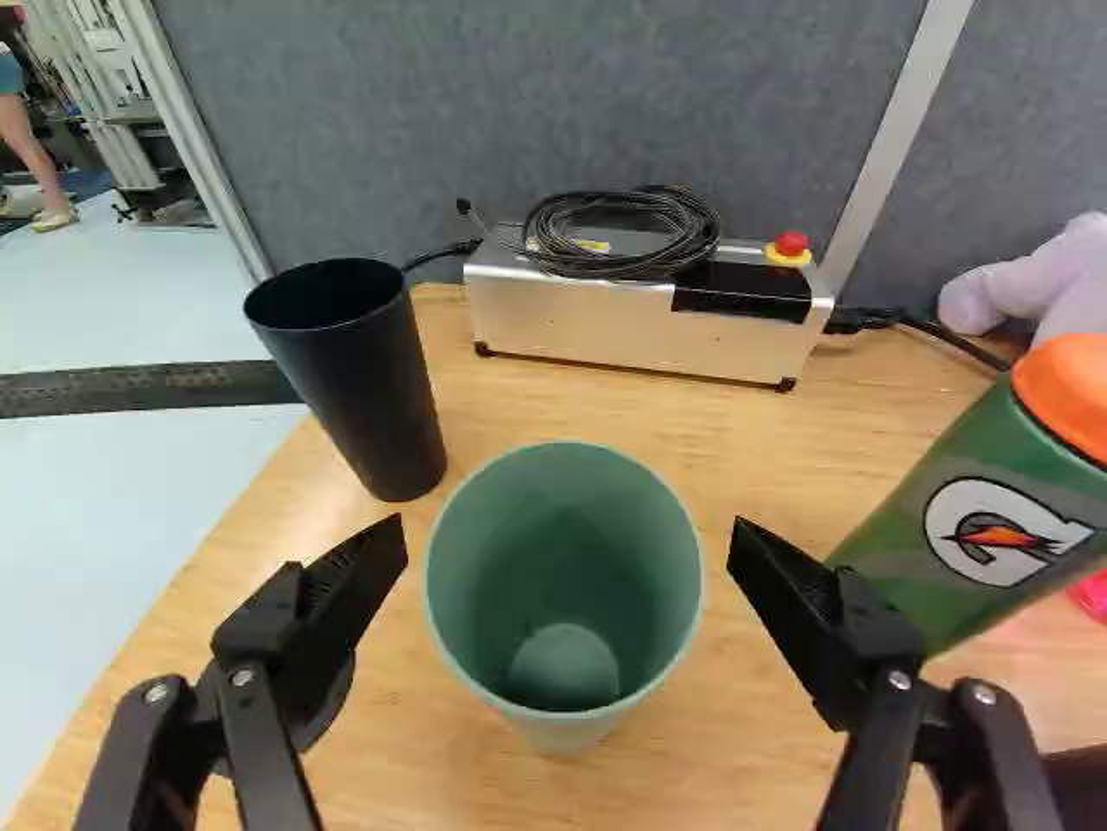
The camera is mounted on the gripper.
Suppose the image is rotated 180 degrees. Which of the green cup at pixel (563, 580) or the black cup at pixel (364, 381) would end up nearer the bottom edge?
the black cup
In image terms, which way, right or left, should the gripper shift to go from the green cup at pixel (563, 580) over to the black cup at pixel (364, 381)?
left
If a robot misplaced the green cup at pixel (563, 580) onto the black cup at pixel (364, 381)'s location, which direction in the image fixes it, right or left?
right
